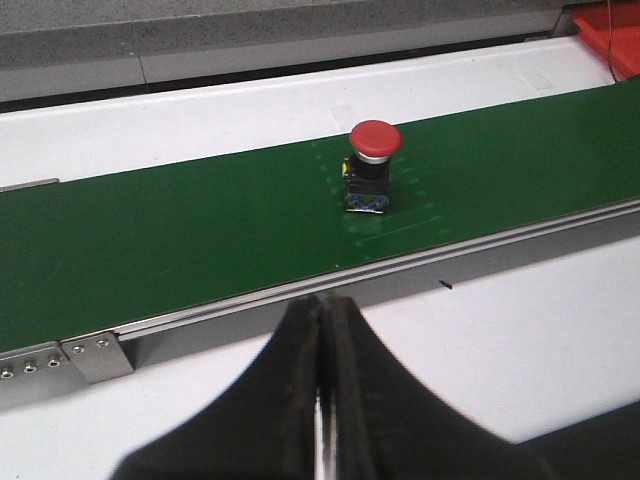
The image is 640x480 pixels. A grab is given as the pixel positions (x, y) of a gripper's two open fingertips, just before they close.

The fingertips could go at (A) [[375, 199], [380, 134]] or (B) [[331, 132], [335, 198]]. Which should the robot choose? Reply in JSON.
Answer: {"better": "A", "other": "slips"}

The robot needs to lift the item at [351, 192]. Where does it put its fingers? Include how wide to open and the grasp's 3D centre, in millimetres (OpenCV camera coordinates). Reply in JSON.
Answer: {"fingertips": [[333, 158], [409, 170]], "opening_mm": 61, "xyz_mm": [40, -42, 388]}

